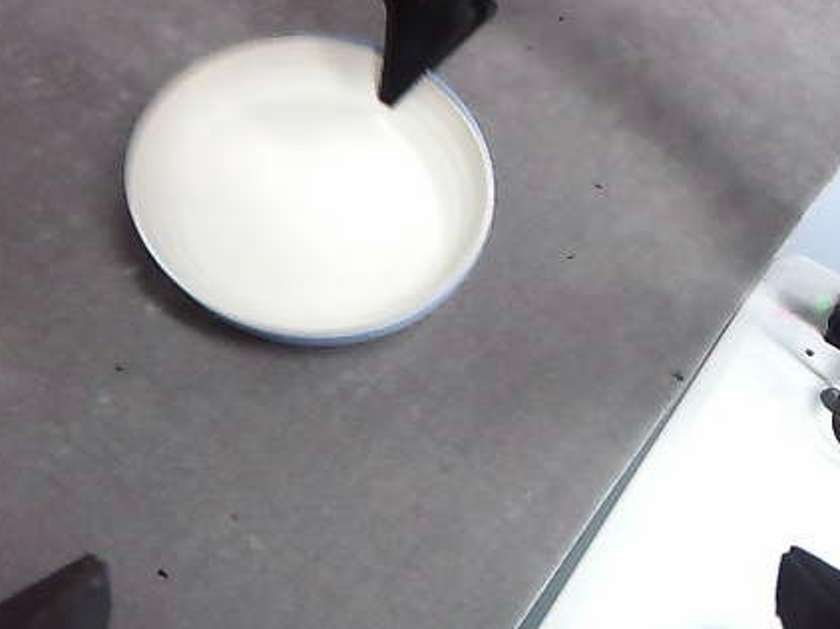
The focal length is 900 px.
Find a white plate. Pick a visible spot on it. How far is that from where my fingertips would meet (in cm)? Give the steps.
Where the fingertips would meet: at (454, 576), depth ~ 12.3 cm
White plate: at (315, 209), depth ~ 57.2 cm
Ahead = object depth - fingertip depth = 57.2 - 12.3 = 44.9 cm
Right of the fingertips ~ -8.4 cm
Down from the fingertips ~ -12.5 cm
Distance = sqrt(ahead**2 + right**2 + down**2) = sqrt(44.9**2 + (-8.4)**2 + (-12.5)**2) = 47.4 cm
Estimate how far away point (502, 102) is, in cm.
67.7
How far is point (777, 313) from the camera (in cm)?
60.7
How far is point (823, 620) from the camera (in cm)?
10.6
